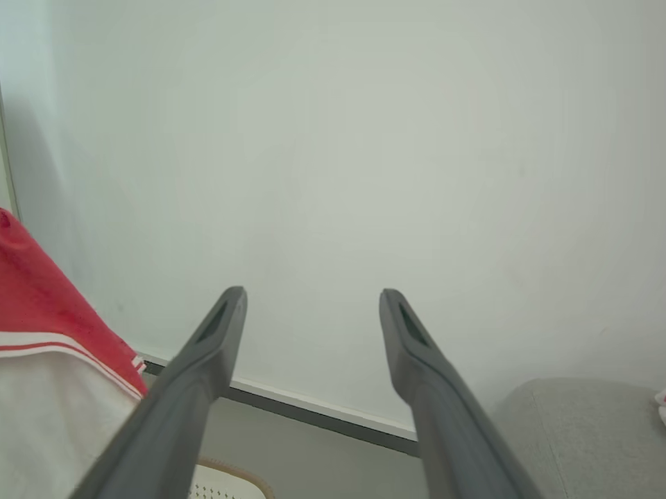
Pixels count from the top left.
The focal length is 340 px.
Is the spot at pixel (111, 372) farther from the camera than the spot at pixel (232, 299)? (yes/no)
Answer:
Yes.
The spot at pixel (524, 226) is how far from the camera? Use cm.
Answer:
About 54.8 centimetres.
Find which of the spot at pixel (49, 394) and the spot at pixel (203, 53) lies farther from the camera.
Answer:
The spot at pixel (203, 53).
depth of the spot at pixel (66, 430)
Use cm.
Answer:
About 19.1 centimetres.
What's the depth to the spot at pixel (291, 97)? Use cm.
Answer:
About 60.9 centimetres.
